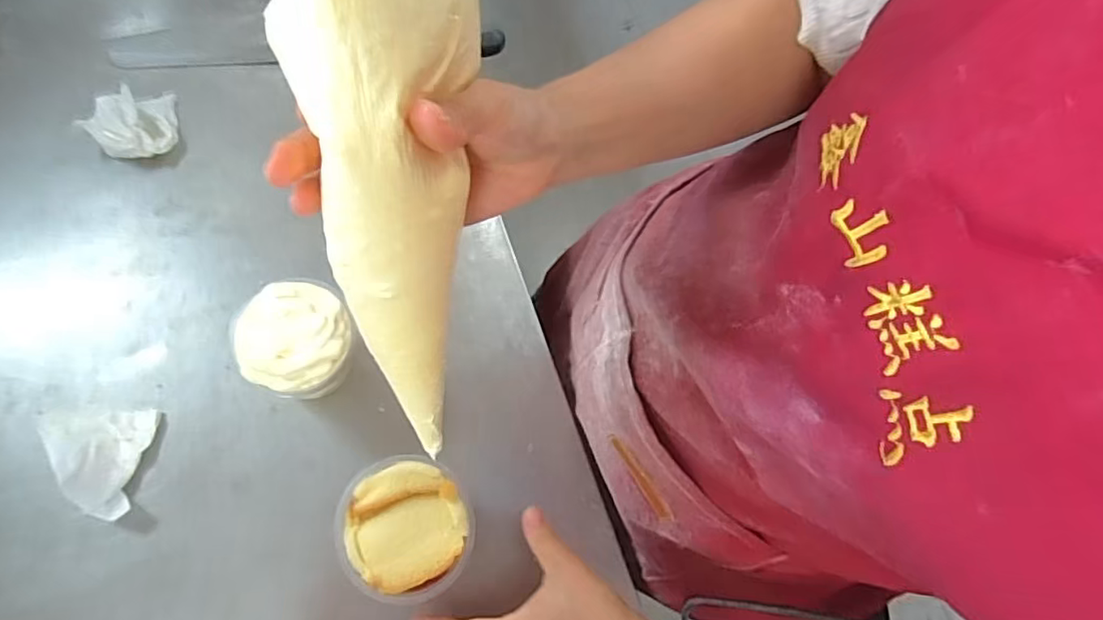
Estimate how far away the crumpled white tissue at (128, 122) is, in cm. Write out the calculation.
Edge pixels: (76, 125), (179, 125)
Physical span ≈ 10.1 cm
Apparent span = 179 - 76 = 103 px
Focal length ≈ 590 px
Depth = focal length * physical span / apparent span = 590 * 10.1 / 103 = 57.9 cm
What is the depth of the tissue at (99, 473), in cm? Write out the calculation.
Edge pixels: (37, 424), (160, 424)
Physical span ≈ 9.6 cm
Apparent span = 160 - 37 = 123 px
Depth = focal length * physical span / apparent span = 590 * 9.6 / 123 = 46.0 cm
